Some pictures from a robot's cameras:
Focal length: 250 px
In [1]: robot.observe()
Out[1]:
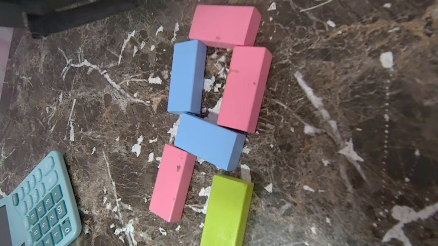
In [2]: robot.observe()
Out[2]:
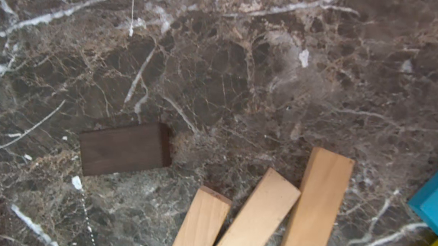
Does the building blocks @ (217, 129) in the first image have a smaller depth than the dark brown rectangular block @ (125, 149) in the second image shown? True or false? false
